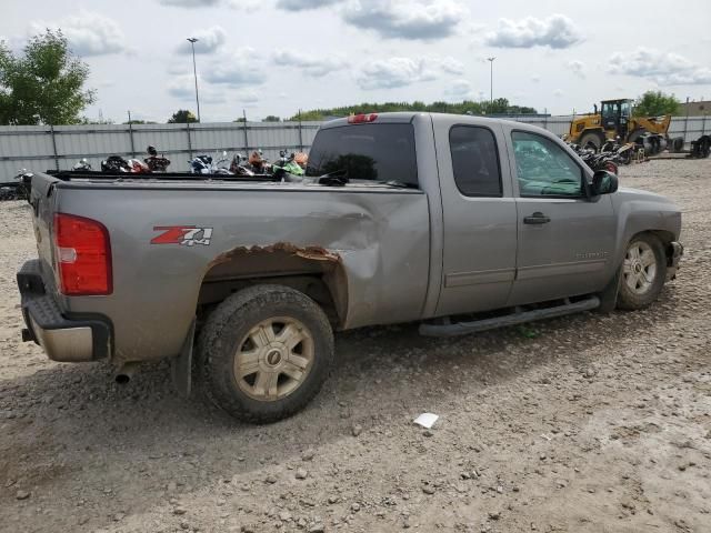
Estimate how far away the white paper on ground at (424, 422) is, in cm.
370.7
